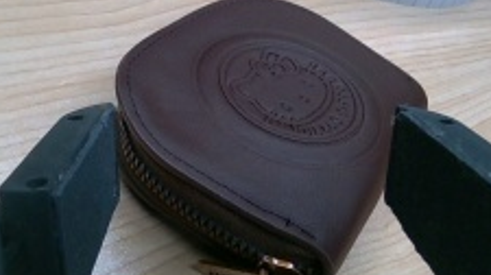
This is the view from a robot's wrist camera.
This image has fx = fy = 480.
Looking at the brown leather zip pouch, how wide is it?

Something like 8.3 cm.

